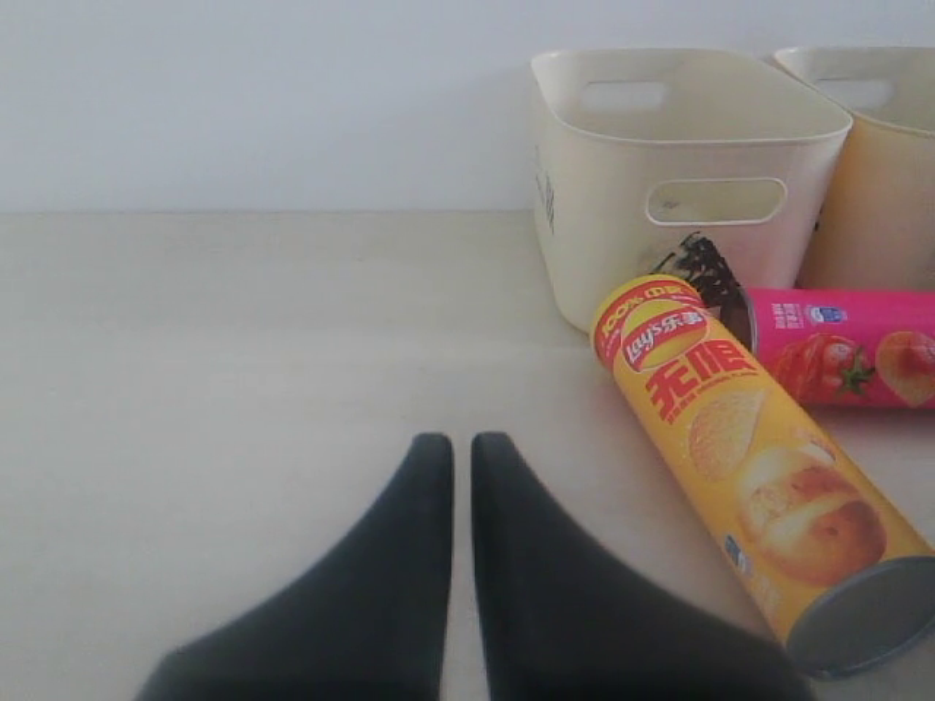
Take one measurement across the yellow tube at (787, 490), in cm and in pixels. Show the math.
Physical size ≈ 22.1 cm
Edges: (646, 277), (893, 651)
Size in the image = √((893 − 646)² + (651 − 277)²) = 448 px
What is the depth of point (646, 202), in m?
0.429
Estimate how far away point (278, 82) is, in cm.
63.2
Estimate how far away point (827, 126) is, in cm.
45.3
